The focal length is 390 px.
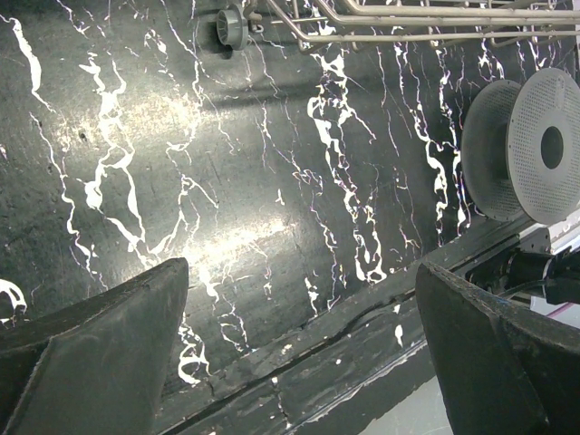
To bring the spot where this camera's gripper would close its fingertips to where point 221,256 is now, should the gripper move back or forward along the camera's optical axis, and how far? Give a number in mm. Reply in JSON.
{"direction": "forward", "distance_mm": 208}

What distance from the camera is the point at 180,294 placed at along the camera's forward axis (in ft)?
0.47

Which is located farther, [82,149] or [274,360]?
[274,360]

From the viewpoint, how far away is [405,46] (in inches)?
17.54

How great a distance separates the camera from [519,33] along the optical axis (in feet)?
1.53

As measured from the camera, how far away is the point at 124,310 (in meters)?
0.10

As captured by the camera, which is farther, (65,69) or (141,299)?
(65,69)

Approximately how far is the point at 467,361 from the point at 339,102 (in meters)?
0.34

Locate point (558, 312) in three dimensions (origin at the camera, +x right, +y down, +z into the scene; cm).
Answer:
(39.4, 13.9, 55.0)

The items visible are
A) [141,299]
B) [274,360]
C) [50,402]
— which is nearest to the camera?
[50,402]

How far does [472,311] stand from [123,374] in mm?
89

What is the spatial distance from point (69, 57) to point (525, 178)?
1.583 feet

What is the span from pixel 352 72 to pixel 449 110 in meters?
0.16

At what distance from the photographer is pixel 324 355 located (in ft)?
1.38

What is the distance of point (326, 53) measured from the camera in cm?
39.7

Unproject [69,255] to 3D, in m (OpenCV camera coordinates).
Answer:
(-0.166, 0.028, 0.301)

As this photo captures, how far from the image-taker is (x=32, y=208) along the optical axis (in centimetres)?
28.8

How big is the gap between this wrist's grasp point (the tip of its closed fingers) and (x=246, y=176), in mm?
226

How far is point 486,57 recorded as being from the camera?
514 mm

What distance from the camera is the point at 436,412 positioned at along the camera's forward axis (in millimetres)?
509

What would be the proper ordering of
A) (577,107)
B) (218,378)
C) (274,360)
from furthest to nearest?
(577,107)
(274,360)
(218,378)

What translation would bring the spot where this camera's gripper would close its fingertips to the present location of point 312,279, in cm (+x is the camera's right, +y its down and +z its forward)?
(1.9, 4.5, 25.6)

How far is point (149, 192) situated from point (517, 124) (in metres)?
0.41

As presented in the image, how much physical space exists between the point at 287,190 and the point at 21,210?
8.48 inches

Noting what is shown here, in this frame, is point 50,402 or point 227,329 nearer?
point 50,402

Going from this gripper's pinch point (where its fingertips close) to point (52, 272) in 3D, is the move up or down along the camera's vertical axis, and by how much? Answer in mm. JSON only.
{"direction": "down", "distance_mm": 22}

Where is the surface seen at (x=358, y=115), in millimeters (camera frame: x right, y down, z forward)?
(74, -110, 420)
